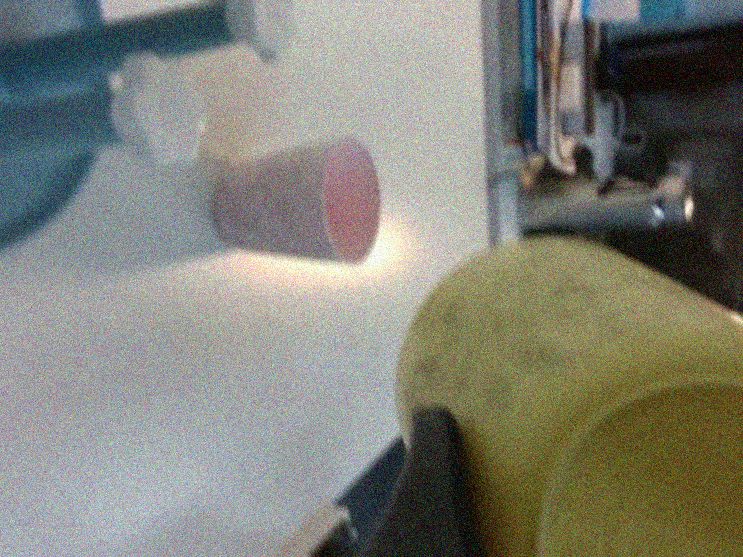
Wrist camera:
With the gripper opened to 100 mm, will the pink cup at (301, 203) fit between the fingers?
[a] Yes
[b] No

a

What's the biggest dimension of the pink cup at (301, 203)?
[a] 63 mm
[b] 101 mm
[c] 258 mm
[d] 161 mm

b

